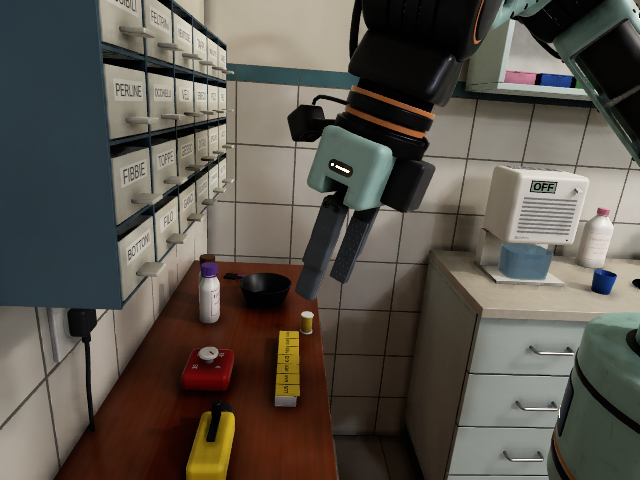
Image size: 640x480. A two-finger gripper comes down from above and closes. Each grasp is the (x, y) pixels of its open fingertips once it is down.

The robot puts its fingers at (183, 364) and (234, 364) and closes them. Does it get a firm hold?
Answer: Yes

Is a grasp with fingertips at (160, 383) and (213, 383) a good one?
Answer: No

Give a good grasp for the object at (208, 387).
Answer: [[183, 366], [234, 367]]

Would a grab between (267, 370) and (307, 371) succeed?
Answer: Yes

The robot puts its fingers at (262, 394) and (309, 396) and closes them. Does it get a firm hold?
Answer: No

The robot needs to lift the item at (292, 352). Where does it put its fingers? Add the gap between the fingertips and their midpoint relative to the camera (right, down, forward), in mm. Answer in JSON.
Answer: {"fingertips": [[271, 367], [303, 367]], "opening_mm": 61, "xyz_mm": [-61, 242, 805]}

